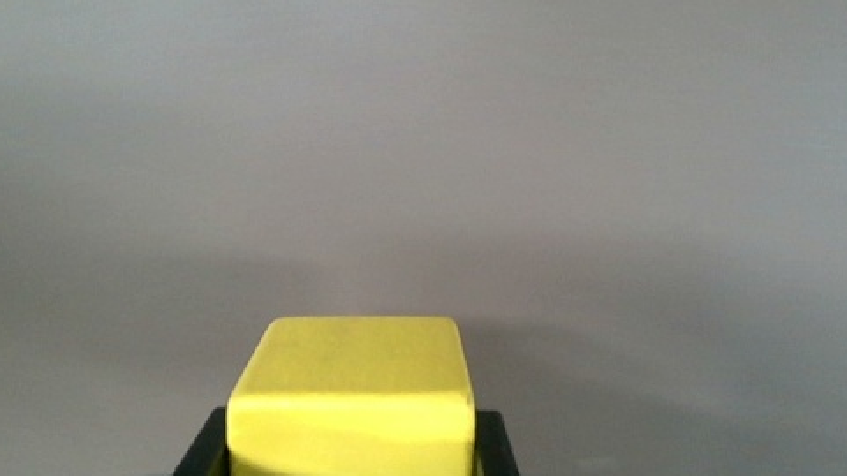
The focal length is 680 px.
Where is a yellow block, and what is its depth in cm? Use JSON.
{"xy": [353, 409], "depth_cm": 13.2}
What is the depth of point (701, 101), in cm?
24.9
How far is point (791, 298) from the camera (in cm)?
25.5
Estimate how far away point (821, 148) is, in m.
0.248
